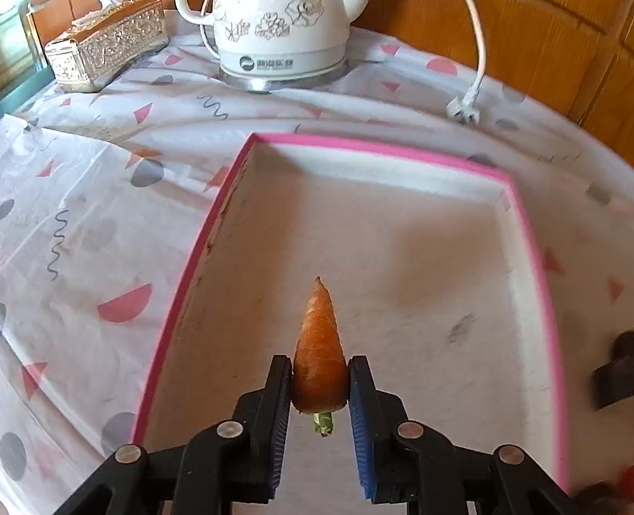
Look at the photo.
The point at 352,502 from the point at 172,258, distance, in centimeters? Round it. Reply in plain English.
In the real scene, the point at 352,502 and the point at 172,258 are separated by 17 centimeters, point to point.

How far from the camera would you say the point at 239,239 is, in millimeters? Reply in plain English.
Seen from the camera, the point at 239,239 lies at a depth of 194 millimeters.

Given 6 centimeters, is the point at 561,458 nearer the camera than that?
no

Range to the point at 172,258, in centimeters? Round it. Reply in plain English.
Seen from the camera, the point at 172,258 lies at a depth of 19 centimeters.

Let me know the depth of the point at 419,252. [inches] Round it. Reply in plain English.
The camera sees the point at 419,252 at a depth of 8 inches.

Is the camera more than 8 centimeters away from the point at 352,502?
yes

